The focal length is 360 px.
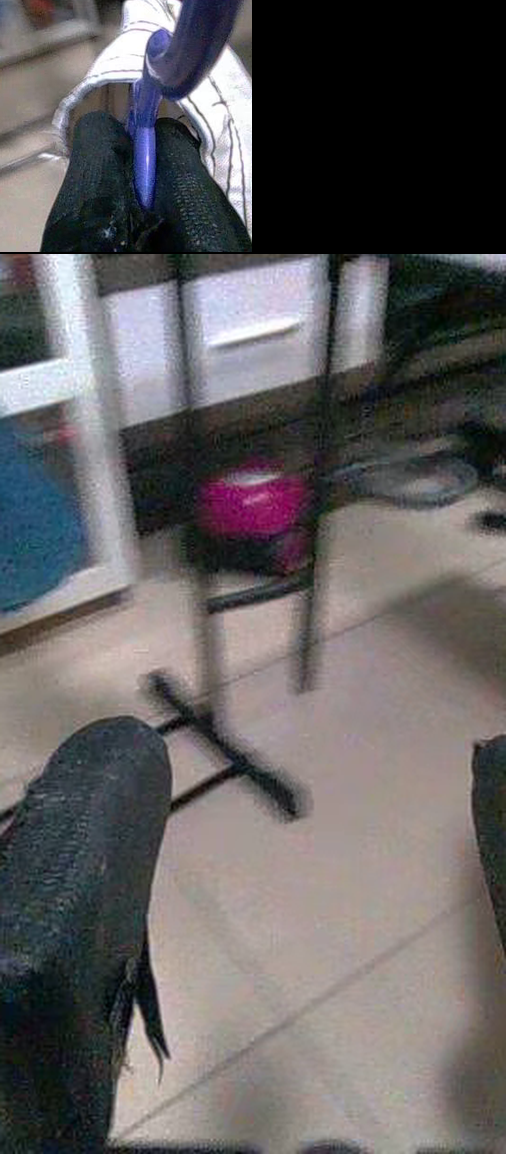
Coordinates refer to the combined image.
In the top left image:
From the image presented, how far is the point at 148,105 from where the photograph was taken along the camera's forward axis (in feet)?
0.244

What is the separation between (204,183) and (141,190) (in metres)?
0.012

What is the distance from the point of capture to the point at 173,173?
69mm

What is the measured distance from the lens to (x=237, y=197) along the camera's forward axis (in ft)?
0.333

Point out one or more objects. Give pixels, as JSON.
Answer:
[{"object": "purple hanger", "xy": [208, 0]}]

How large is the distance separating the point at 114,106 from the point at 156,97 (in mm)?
36

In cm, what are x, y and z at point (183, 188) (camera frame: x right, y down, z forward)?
(1.0, 1.1, 6.6)

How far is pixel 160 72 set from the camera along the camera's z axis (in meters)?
0.059

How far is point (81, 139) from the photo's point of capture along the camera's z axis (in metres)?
0.077

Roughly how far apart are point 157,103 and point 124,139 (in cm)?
1.1

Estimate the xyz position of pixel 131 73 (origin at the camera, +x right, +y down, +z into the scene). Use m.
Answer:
(0.001, -0.014, 0.098)

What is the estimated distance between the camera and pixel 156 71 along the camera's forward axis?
60 mm

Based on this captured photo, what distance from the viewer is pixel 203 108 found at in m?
0.096

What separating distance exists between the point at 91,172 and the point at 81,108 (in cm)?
5.2

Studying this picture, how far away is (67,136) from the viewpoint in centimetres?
12.0
